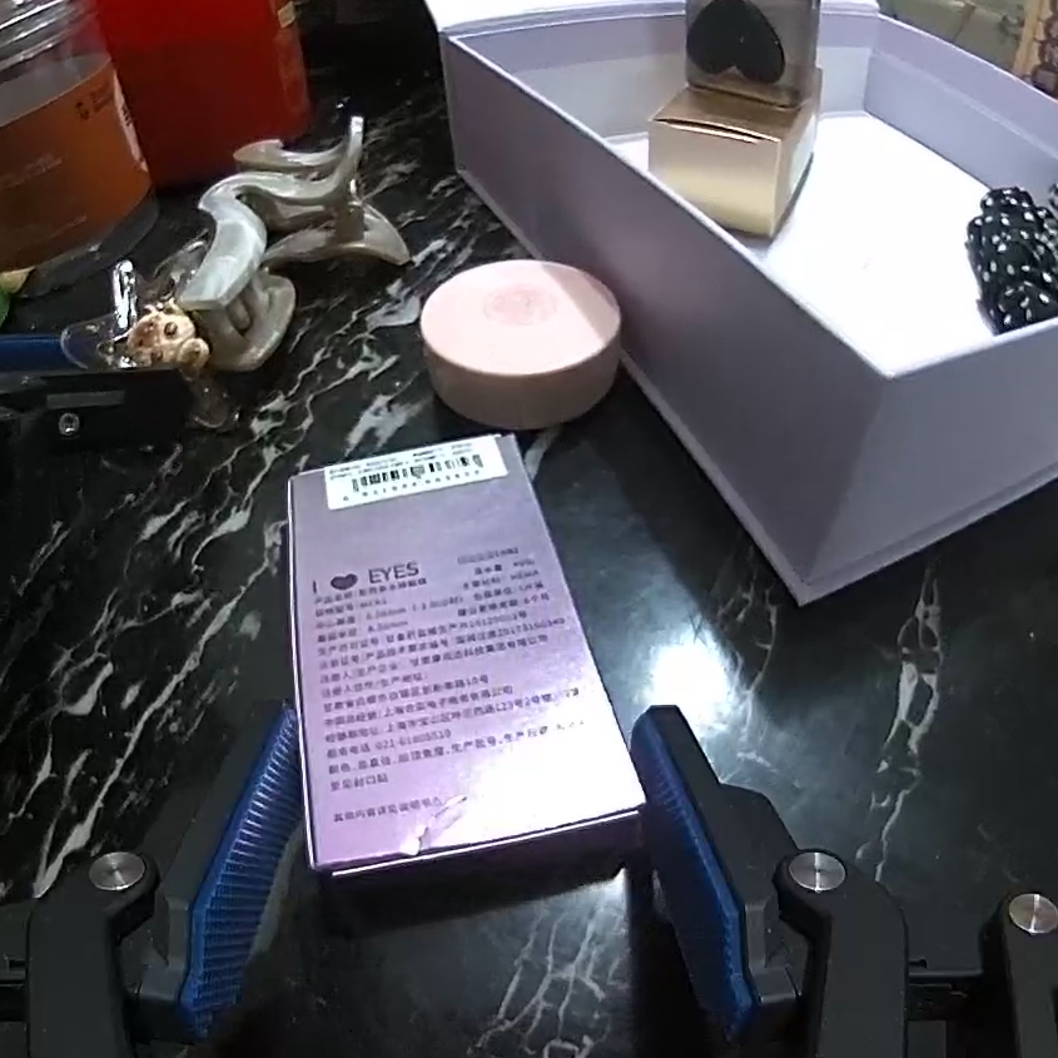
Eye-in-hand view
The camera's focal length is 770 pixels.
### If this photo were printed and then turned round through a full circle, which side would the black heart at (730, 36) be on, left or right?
right

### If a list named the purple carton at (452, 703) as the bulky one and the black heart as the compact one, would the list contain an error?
no

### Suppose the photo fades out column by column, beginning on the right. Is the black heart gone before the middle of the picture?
yes

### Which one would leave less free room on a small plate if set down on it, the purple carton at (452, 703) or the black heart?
the purple carton

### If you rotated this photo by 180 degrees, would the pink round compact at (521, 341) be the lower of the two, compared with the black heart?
no

